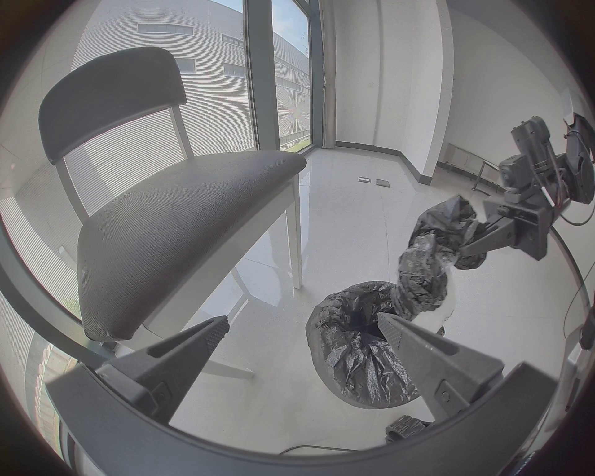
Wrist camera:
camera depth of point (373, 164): 170.3 cm.
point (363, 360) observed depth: 21.0 cm.
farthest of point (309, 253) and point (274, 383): Point (309, 253).
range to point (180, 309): 12.2 cm.
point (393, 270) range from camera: 60.5 cm.
